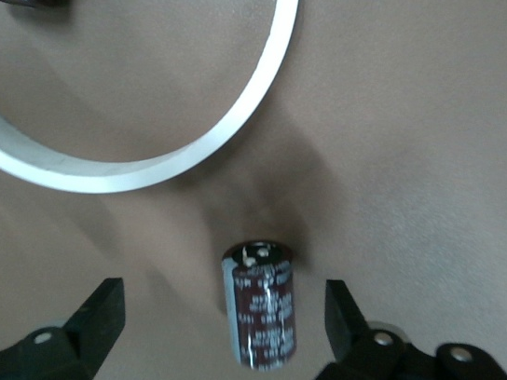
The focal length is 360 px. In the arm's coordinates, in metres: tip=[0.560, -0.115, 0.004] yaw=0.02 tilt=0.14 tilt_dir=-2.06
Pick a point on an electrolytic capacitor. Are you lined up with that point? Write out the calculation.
Electrolytic capacitor: at (260, 305)
Going straight down, the gripper lands at: (224, 300)
Error right in the picture ≈ 0.017 m
Error up in the picture ≈ 0.008 m
Picture right, in the arm's axes = (cos(yaw), sin(yaw)) = (cos(0.02), sin(0.02)) = (1.000, 0.020)
Picture up, in the arm's axes = (-sin(yaw), cos(yaw)) = (-0.020, 1.000)
Move = error right × picture right + error up × picture up = 0.017 × (1.000, 0.020) + 0.008 × (-0.020, 1.000) = (0.017, 0.008) m
Goal = tip + move = (0.560, -0.115) + (0.017, 0.008) = (0.577, -0.107) m
Distance to move = √(0.017² + 0.008²) = 0.019 m
Lined up (within 0.02 m)? 0.019 < 0.02, so yes
